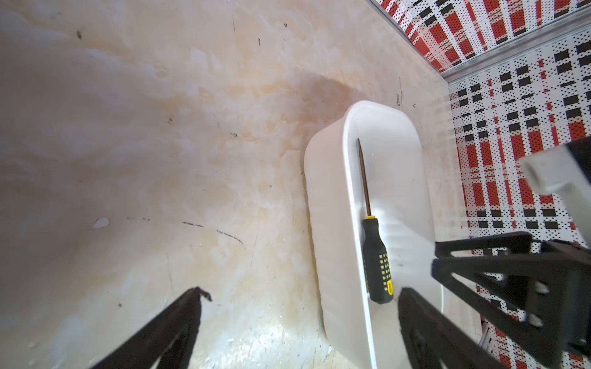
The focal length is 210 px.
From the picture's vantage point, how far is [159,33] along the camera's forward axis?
0.16m

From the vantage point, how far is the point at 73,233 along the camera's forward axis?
11.3 cm

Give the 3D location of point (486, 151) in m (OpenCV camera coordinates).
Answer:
(0.575, -0.089, 0.624)

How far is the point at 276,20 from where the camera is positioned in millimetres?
235

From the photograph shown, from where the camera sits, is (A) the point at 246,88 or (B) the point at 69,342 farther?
(A) the point at 246,88

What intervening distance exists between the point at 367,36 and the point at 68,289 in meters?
0.46

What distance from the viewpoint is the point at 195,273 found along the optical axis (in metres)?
0.15

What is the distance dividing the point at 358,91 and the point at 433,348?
317mm

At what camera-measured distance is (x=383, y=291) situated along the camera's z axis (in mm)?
248

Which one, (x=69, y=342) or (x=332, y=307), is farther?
(x=332, y=307)

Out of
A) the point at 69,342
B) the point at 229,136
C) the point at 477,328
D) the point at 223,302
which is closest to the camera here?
the point at 69,342

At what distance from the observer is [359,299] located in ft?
0.52

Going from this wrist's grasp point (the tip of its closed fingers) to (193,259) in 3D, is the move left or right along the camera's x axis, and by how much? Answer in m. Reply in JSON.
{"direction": "left", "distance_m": 0.073}

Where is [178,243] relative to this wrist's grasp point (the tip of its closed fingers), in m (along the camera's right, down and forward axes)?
(-0.082, -0.011, 0.050)

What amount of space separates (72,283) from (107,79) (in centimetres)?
11.5

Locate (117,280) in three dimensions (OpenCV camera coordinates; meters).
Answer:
(-0.105, 0.054, 0.121)

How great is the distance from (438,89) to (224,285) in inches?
28.13

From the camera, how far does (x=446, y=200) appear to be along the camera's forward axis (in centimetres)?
51.0

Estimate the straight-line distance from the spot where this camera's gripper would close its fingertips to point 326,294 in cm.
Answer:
11.9

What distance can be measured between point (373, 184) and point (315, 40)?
199 millimetres

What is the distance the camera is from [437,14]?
47.3 centimetres

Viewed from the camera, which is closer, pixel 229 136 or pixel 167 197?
pixel 167 197

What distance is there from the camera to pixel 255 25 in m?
0.21

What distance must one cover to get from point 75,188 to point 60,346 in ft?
0.25

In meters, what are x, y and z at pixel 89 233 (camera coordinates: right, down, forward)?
(-0.117, 0.027, 0.117)

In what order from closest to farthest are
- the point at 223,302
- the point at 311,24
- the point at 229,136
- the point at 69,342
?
1. the point at 69,342
2. the point at 223,302
3. the point at 229,136
4. the point at 311,24

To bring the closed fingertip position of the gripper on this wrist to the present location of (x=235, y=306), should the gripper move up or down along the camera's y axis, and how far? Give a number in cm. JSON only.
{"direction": "down", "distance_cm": 4.1}
